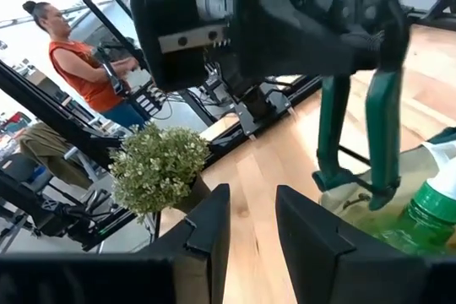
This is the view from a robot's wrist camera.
The left/right displacement of the spray bottle relative to the tool tip is 13 cm to the right.
Counting only the direction the gripper points, the spray bottle is ahead of the jaw tips by 6 cm.
